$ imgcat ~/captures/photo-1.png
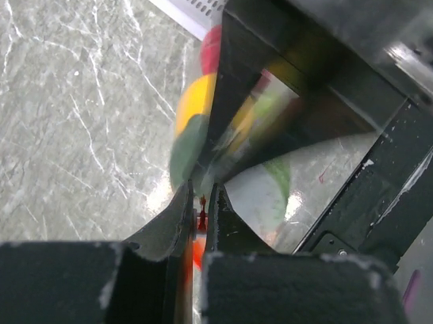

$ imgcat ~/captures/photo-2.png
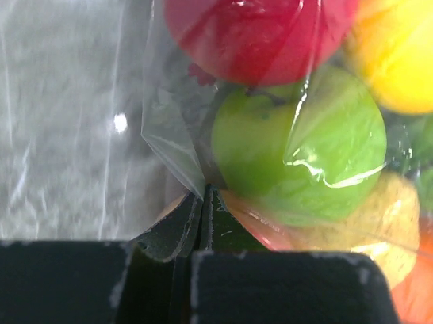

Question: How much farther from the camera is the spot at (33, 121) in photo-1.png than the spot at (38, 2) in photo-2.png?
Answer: 0.350 metres

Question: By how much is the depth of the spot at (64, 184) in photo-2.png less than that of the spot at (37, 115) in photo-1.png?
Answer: 0.306 metres

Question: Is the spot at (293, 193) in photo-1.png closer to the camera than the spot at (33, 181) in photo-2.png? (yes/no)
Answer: No

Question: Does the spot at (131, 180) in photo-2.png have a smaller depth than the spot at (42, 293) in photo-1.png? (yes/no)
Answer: No

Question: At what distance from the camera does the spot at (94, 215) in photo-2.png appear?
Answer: 0.199 metres

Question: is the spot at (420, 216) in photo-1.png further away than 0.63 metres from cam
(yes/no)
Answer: No

